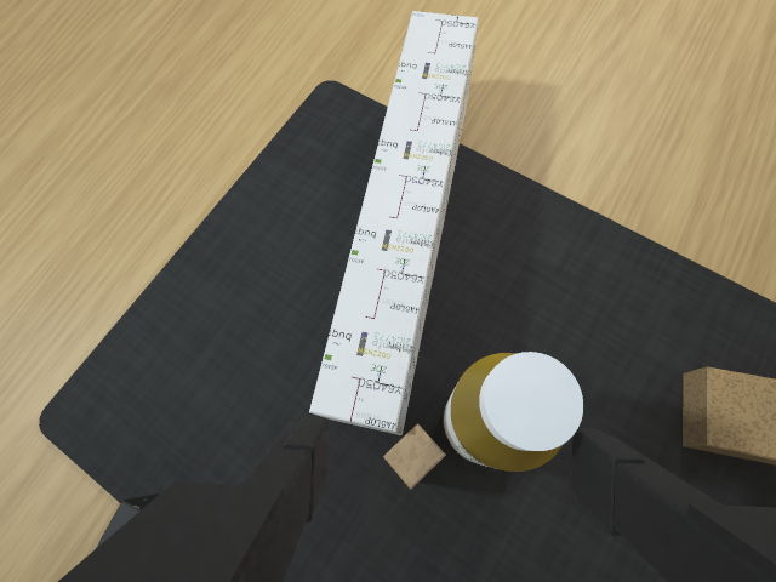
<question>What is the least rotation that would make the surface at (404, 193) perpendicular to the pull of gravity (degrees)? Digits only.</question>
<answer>0</answer>
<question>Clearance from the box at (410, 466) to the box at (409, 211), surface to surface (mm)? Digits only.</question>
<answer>3</answer>
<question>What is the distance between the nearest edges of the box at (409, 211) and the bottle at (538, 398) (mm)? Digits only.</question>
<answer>21</answer>
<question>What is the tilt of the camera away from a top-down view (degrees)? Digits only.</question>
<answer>19</answer>
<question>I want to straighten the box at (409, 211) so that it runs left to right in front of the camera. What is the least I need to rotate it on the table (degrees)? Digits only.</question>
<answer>78</answer>
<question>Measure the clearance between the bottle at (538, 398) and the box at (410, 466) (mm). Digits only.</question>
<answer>7</answer>
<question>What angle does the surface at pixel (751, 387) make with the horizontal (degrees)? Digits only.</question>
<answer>0</answer>
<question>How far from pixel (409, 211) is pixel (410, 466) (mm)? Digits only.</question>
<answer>124</answer>
